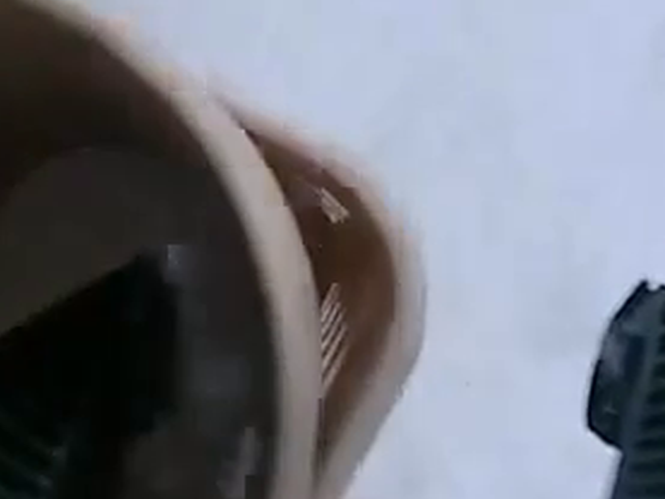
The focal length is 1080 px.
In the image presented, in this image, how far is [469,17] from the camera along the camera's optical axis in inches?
10.79

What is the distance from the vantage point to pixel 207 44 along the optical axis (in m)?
0.27

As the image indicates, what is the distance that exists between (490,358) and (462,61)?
75 millimetres

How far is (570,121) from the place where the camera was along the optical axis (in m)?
0.28

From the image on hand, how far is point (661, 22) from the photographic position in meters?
0.28

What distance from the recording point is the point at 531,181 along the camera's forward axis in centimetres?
27.7

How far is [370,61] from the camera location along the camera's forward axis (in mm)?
274

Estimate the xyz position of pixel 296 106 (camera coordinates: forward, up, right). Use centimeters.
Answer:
(27.4, 3.6, -0.9)

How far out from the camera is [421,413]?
0.28m

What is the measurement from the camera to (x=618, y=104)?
27.7 cm

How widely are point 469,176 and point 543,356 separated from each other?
0.05 m

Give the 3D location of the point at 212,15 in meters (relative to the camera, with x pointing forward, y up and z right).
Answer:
(0.273, 0.060, -0.031)

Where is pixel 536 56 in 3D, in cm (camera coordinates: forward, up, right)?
(27.5, 4.9, 5.1)

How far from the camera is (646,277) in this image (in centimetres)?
27.9
